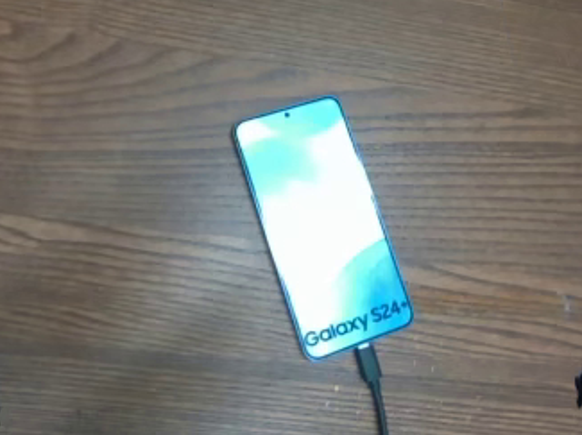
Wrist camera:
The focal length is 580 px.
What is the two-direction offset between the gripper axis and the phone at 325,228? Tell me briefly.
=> You'd move 3.4 cm to the right and 13.1 cm down.
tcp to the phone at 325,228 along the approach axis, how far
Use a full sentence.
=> In the pointing direction, the distance still to close between the jaws and the phone at 325,228 is 24.5 cm.
